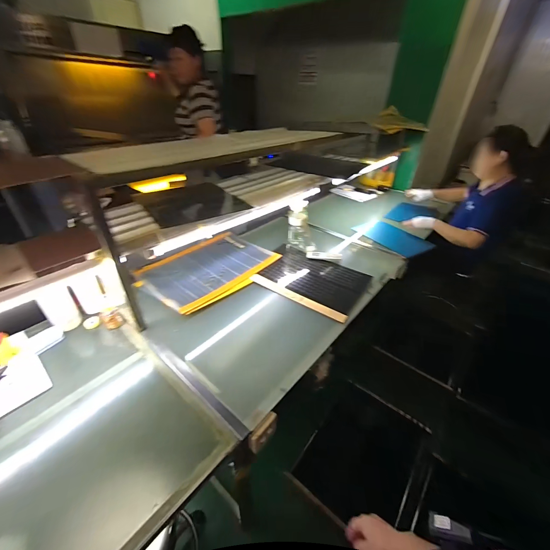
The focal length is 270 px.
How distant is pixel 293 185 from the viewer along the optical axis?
148.1 centimetres

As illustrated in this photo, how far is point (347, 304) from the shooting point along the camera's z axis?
3.588 feet

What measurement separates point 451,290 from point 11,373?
2526mm

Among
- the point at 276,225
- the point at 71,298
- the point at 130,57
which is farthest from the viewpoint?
the point at 130,57

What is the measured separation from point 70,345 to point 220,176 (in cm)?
133.4

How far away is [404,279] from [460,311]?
485 mm

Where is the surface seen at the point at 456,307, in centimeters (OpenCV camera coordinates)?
(141.8, 25.4, 207.6)

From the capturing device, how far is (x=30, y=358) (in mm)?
817

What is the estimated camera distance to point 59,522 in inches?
22.60

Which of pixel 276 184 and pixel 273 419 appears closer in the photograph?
pixel 273 419

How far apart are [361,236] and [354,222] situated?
1.801ft

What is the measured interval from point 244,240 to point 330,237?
2.379ft

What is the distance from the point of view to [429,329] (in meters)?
2.27

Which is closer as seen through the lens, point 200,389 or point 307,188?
point 200,389

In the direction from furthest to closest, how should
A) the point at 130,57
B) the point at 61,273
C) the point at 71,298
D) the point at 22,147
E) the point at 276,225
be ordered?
1. the point at 130,57
2. the point at 22,147
3. the point at 276,225
4. the point at 71,298
5. the point at 61,273

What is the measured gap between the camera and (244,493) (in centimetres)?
110.7

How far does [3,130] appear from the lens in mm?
1750

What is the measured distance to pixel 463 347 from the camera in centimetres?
202.5

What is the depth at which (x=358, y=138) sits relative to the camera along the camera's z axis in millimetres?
2503

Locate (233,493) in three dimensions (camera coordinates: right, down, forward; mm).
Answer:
(-168, 891, 1087)

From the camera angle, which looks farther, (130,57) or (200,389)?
(130,57)

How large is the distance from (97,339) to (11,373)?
25.4 cm

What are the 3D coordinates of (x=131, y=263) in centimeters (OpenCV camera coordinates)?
(-64.5, -5.1, 119.8)
